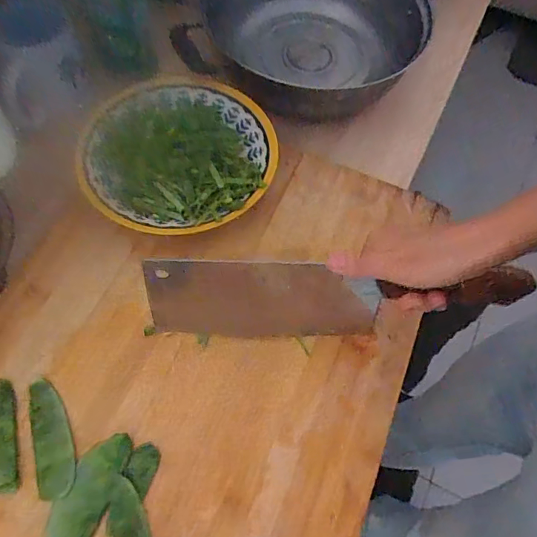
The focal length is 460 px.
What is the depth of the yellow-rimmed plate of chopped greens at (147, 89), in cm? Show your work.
Opposite edges: (74, 158), (278, 158)
True span ≈ 20.2 cm
Span in the image = 278 - 74 = 204 px
Distance from the camera = focal length · true span / span in the image = 460 · 20.2 / 204 = 45.5 cm
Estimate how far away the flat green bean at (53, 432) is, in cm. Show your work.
Opposite edges: (45, 379), (58, 498)
True span ≈ 9.4 cm
Span in the image = √((58 - 45)² + (498 - 379)²) = 120 px
Distance from the camera = focal length · true span / span in the image = 460 · 9.4 / 120 = 36.0 cm
